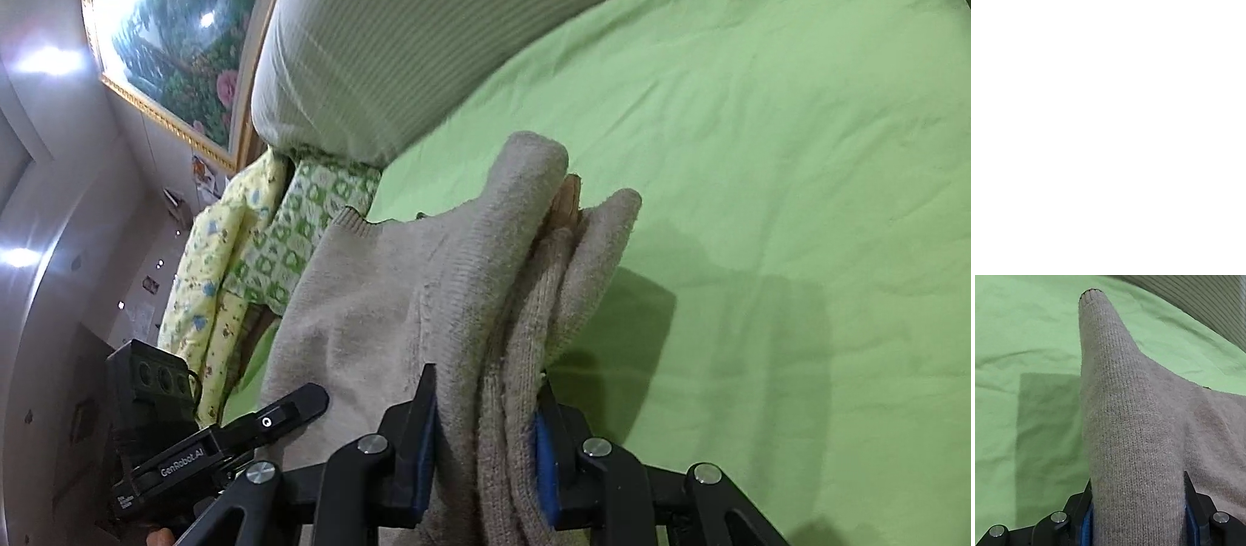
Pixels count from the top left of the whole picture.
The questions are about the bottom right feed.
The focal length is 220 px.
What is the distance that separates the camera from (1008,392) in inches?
8.60

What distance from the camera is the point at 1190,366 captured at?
392mm

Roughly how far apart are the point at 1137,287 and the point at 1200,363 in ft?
0.69

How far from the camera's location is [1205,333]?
43.9 centimetres

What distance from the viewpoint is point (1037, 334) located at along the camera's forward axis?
27.8 cm

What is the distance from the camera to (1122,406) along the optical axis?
0.10 meters

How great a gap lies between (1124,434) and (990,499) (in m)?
0.14

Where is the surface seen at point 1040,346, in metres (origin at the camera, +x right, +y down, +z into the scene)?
(-0.096, -0.086, 0.271)

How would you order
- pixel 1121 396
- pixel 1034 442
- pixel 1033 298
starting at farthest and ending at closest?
pixel 1033 298 > pixel 1034 442 > pixel 1121 396

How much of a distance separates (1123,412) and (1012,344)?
0.732 ft

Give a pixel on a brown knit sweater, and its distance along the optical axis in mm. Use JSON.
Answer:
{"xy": [1144, 451], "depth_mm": 87}

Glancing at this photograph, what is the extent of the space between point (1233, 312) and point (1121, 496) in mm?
496

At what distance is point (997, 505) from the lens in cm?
15.4

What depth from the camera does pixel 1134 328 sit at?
37.1cm

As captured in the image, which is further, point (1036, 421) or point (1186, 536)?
point (1036, 421)

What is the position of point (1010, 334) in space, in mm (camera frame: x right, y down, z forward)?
(-138, -103, 259)

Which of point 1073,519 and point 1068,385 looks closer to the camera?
point 1073,519

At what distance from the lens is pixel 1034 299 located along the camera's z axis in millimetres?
308
